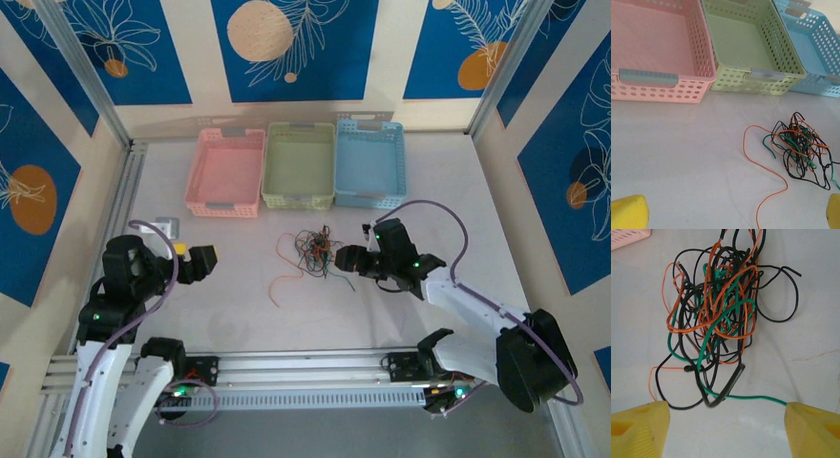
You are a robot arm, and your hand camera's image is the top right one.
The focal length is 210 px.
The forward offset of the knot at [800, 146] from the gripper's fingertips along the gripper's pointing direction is 11.6 in.
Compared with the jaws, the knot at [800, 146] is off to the right.
